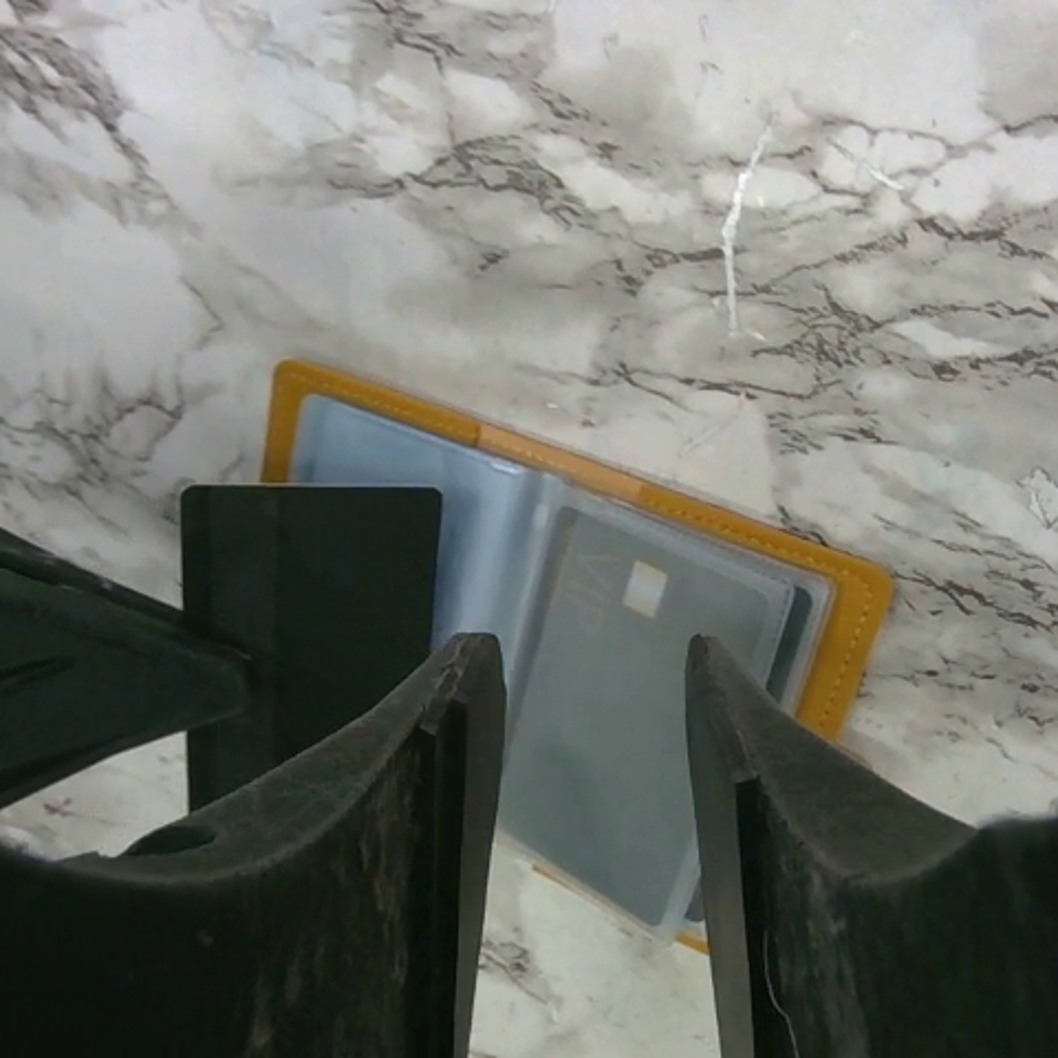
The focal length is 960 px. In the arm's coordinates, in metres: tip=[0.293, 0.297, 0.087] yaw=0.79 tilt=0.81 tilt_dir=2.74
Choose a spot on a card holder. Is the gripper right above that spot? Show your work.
Card holder: at (596, 567)
Where the gripper would land: (699, 590)
Offset right in the picture: about -0.025 m
Offset up in the picture: about 0.003 m
Picture right, in the arm's axes = (cos(yaw), sin(yaw)) = (cos(0.79), sin(0.79)) = (0.704, 0.710)
Picture up, in the arm's axes = (-sin(yaw), cos(yaw)) = (-0.710, 0.704)
Move = offset right * picture right + offset up * picture up = -0.025 * (0.704, 0.710) + 0.003 * (-0.710, 0.704) = (-0.020, -0.016) m
New position = tip + move = (0.293, 0.297) + (-0.020, -0.016) = (0.273, 0.281) m
Distance to move = sqrt((-0.020)^2 + (-0.016)^2) = 0.026 m
Lined up (within 0.02 m)? 0.026 >= 0.02, so no
